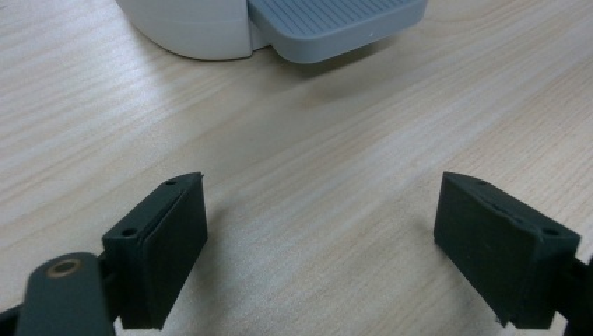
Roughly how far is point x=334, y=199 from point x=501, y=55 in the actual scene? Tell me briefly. Around 119 millimeters.
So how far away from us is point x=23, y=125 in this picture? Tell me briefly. Its depth is about 127 millimeters.
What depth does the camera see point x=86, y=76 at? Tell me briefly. 142 millimeters.
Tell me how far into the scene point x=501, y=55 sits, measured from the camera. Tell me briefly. I'd say 152 millimeters.
